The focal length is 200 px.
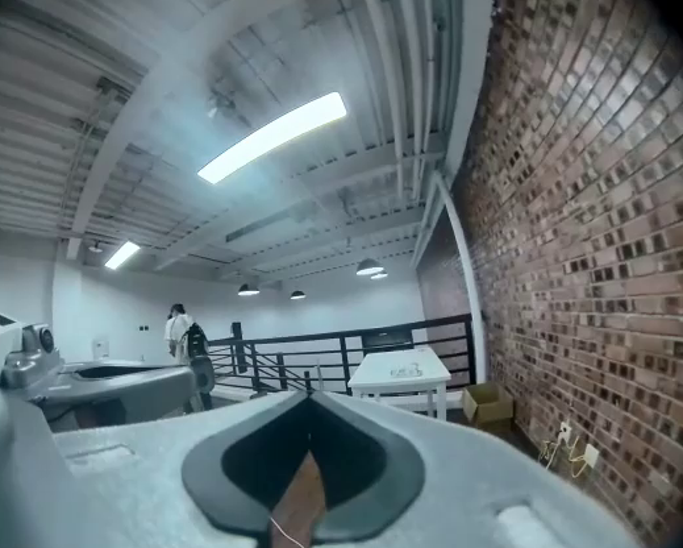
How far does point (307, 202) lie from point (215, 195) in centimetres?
137.1

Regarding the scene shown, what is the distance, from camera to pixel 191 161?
5.475ft

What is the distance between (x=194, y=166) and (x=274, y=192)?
105.9 centimetres

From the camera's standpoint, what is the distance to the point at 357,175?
2241 millimetres

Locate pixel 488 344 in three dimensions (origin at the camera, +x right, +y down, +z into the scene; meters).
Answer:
(1.549, 0.684, 1.790)

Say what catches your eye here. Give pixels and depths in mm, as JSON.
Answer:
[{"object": "white table", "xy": [400, 374], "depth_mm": 1144}]

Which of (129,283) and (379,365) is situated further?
(129,283)

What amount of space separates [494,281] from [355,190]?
7.407 feet

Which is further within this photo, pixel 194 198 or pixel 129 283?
pixel 129 283

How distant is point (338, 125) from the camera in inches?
72.05

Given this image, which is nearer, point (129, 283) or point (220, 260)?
point (129, 283)

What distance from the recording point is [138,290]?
9.684 ft

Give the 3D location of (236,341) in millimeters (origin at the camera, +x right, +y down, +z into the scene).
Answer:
(-1676, 1082, 2788)

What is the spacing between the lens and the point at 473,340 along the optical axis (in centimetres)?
191.1

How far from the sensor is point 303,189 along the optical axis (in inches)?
93.94

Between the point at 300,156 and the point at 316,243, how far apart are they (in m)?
2.33

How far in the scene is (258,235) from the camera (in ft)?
10.39

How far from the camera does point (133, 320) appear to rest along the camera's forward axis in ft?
8.83
